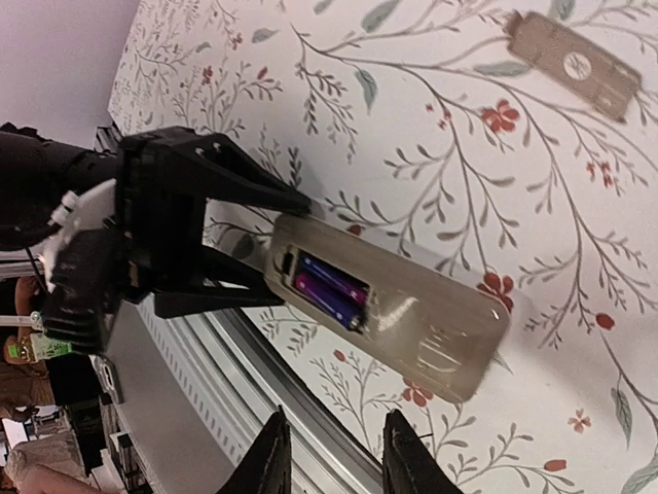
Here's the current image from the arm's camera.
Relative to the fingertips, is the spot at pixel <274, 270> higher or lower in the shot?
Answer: The spot at pixel <274, 270> is higher in the shot.
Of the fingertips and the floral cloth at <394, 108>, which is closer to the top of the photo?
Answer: The floral cloth at <394, 108> is closer to the top edge than the fingertips.
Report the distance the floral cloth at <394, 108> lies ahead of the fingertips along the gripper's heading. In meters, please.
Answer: Roughly 0.110 m ahead of the tips.
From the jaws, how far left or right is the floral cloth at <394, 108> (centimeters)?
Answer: 3.0 cm to the right or so.
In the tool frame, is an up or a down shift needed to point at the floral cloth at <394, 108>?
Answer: The gripper should go up.
